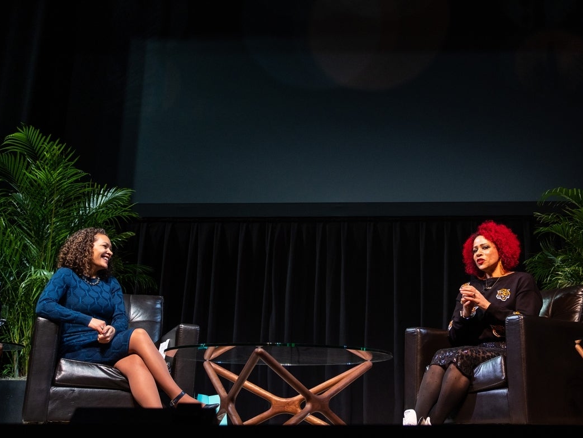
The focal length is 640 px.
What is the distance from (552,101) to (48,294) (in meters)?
4.13

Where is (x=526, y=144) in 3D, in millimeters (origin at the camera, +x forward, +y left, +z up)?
(5162, -1910, 606)

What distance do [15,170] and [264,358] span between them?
2608mm

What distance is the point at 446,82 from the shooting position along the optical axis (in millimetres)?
5393

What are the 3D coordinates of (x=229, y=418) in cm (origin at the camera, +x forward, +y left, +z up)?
(253, 24, -78)

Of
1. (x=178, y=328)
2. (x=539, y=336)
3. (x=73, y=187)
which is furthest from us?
(x=73, y=187)

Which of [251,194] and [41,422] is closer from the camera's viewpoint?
[41,422]

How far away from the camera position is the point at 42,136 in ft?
14.4

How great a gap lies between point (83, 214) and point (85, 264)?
2.81 ft

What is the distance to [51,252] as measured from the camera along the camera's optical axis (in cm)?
408

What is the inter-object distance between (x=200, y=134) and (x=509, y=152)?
2.59m

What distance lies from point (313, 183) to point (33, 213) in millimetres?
2198

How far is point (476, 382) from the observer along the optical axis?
2.93 metres

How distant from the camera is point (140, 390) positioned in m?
2.91

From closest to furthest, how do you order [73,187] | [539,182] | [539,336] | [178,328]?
[539,336]
[178,328]
[73,187]
[539,182]

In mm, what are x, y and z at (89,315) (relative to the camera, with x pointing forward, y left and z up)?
(3355, 1048, -500)

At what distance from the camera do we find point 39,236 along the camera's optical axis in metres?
4.11

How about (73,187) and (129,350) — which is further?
(73,187)

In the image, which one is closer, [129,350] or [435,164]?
[129,350]

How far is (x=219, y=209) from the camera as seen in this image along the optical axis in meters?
5.38

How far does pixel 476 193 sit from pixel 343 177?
1083 millimetres

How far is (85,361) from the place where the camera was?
10.0 feet

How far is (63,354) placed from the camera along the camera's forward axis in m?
3.15
